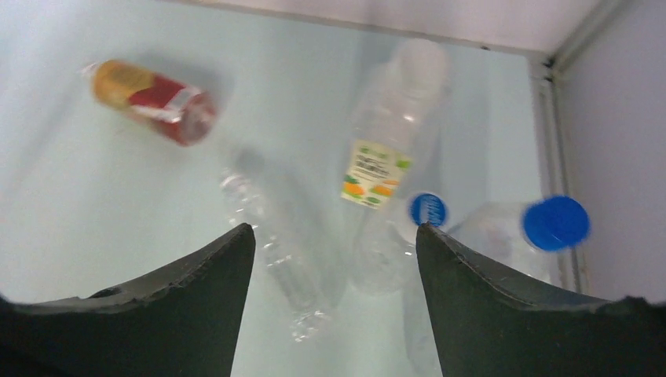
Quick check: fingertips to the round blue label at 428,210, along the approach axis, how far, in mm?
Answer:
40
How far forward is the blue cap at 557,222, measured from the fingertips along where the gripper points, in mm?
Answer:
23
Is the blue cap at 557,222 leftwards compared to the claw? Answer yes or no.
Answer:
no
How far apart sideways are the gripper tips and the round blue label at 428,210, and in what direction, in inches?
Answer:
2.3 to the right
